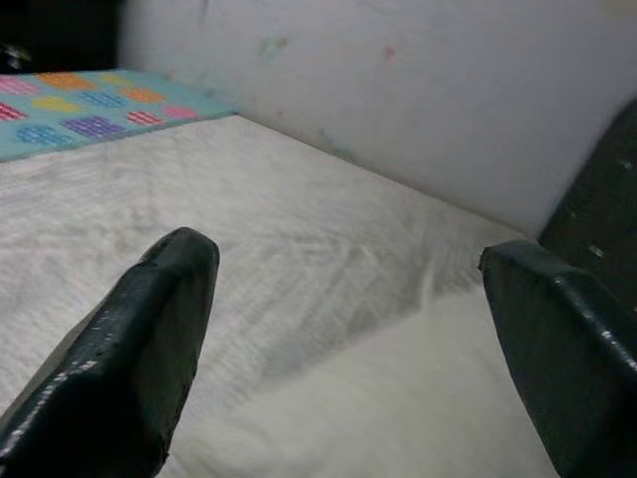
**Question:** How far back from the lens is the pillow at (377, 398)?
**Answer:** 42.0 cm.

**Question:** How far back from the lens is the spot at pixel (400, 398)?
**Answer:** 41.9 cm.

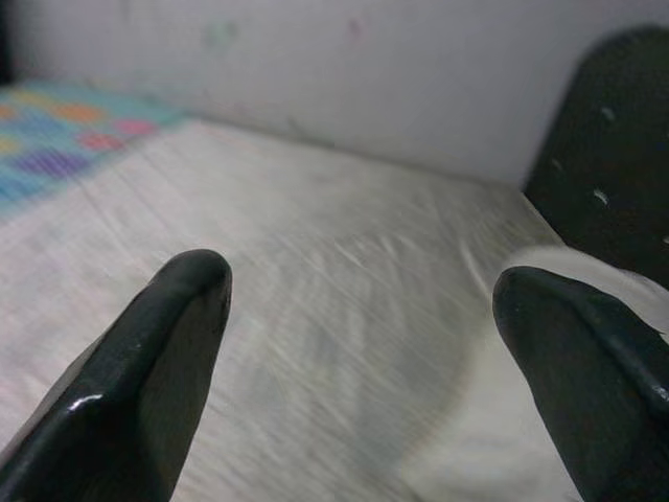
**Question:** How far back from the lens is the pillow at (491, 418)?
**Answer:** 45.0 cm.

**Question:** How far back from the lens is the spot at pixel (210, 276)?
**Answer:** 8.6 cm.

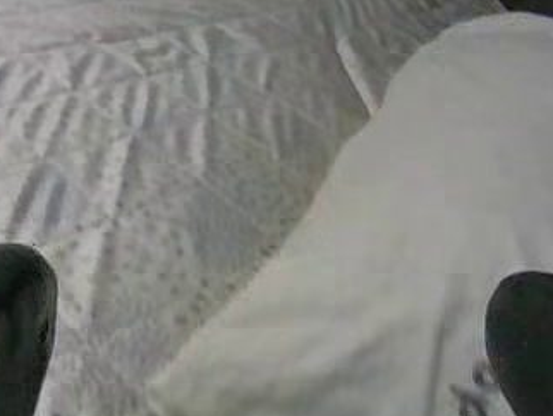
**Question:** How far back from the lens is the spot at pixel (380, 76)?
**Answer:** 88.4 cm.

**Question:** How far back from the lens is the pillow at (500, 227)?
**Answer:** 38.8 cm.

